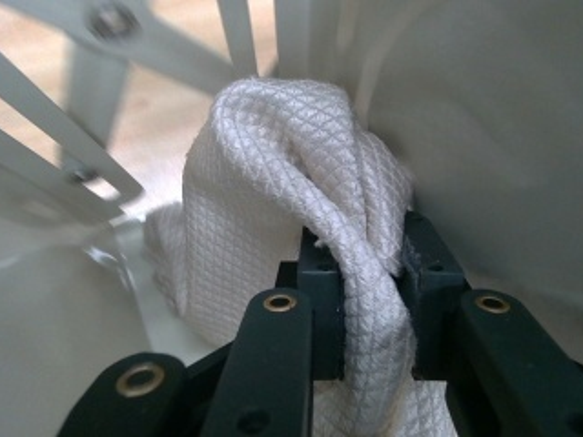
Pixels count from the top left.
Say the depth of the surface at column 296, row 416.
Answer:
around 1.9 inches
Which is nearer to us in this shot, the surface at column 255, row 250 or the surface at column 348, row 193?
Answer:
the surface at column 348, row 193
The surface at column 467, row 337 from the surface at column 250, row 337, distance?
Answer:
around 1.4 inches
I'd like to know the distance between the surface at column 328, row 332 and the surface at column 296, row 416.
Answer:
around 1.1 inches
how far away is the surface at column 467, row 337 from the camera in this shot
Answer:
around 2.5 inches
Compute the norm of the vector from the surface at column 348, row 193 to the surface at column 365, row 319.
Answer:
around 1.1 inches
Less than 2.3 inches between the lens and the surface at column 365, row 319? True or false?
Answer:
false
